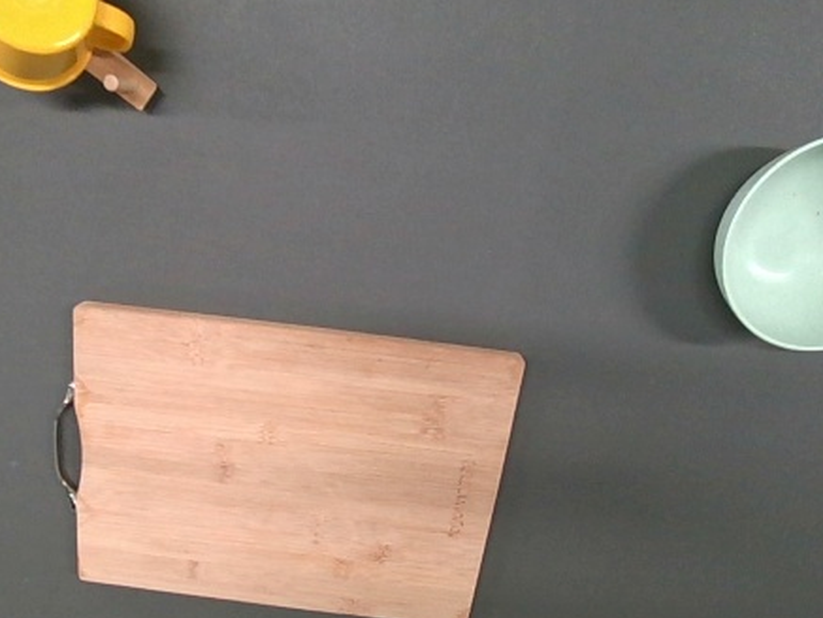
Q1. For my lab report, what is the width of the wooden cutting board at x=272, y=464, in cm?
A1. 32.5 cm.

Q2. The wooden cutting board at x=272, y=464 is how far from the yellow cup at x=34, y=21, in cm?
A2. 32.8 cm.

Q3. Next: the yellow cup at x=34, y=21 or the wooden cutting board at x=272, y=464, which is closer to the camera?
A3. The yellow cup.

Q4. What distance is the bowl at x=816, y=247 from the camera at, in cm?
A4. 49.0 cm.

